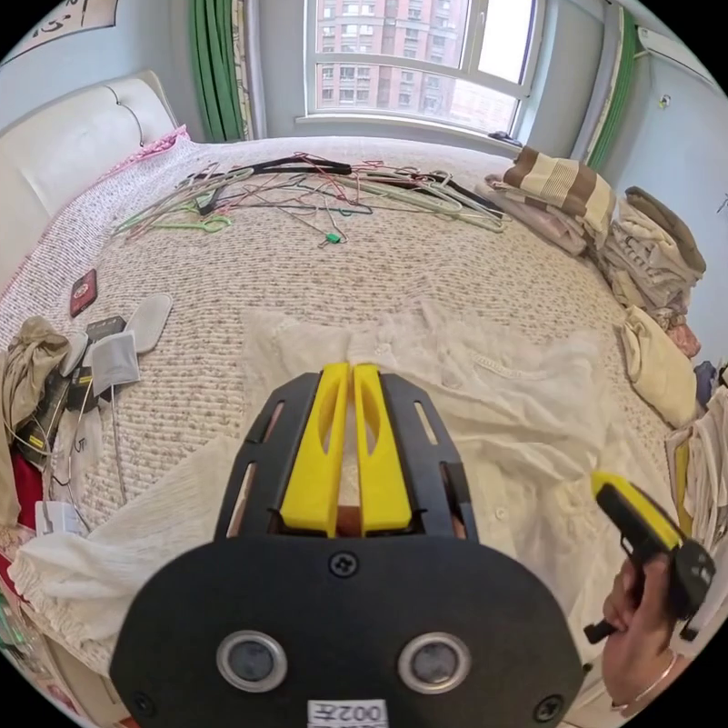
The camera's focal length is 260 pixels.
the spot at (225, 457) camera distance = 23.5 cm.
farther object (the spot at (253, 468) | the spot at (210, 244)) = The spot at (210, 244).
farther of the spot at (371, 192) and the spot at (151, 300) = The spot at (371, 192).
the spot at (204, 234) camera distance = 45.2 cm.
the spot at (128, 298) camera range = 34.2 cm.
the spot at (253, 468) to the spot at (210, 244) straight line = 53.3 cm.
